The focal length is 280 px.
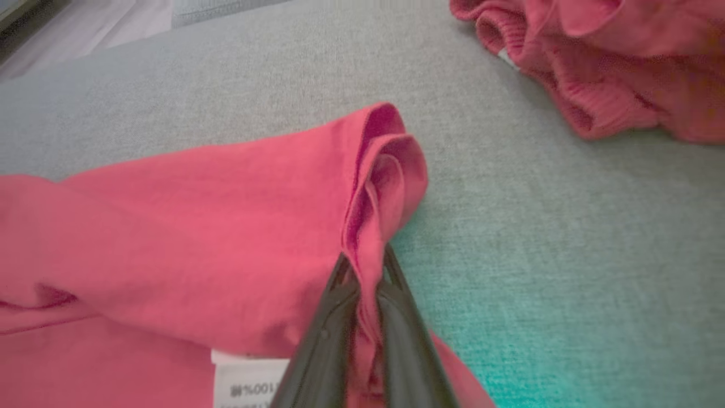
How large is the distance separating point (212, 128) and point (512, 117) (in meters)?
0.155

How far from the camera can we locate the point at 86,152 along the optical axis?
0.526 ft

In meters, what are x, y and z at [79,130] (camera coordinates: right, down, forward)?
(-0.187, -0.064, 0.174)

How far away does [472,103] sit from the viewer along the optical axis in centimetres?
13.8

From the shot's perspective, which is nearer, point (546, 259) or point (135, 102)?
point (546, 259)

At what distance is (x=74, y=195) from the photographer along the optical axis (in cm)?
12.0

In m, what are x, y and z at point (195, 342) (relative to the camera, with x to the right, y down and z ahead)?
(-0.058, 0.040, 0.095)

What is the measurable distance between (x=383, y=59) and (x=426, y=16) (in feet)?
0.196

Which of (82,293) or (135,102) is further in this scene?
(135,102)

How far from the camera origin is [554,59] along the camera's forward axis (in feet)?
0.354

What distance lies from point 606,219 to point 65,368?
20.9cm

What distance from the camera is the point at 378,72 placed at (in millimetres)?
159

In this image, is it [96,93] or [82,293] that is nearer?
[82,293]

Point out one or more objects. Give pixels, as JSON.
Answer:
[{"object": "red hem", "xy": [373, 226]}]

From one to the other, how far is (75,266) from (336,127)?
11.3 cm

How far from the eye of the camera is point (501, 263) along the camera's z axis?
101 mm

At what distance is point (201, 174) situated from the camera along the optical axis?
0.123m

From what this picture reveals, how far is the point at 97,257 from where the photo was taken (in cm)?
10.2
